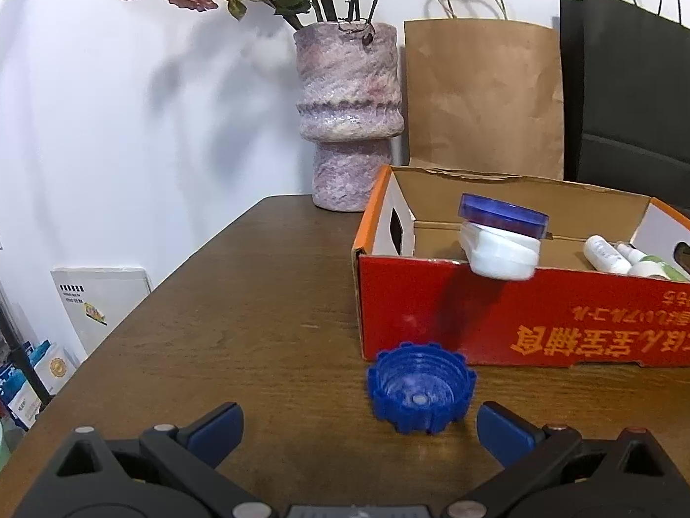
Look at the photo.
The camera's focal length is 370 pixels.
Mirror this picture across its vertical midline: is the brown paper bag at 484,82 now left or right of centre? left
Assuming grippers parked at each side edge of the image and the closer one picks things up, will the right gripper pick up the brown paper bag at 484,82? yes
